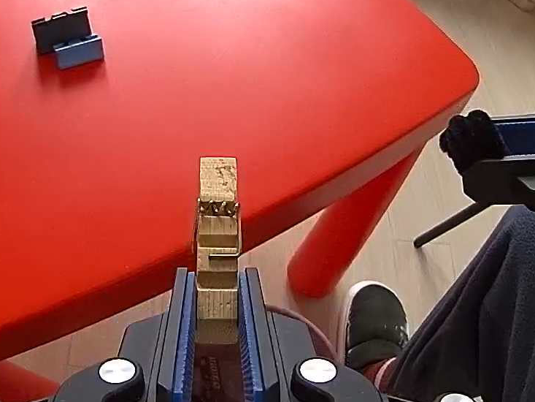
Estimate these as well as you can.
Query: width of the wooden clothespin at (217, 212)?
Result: 0.5 inches
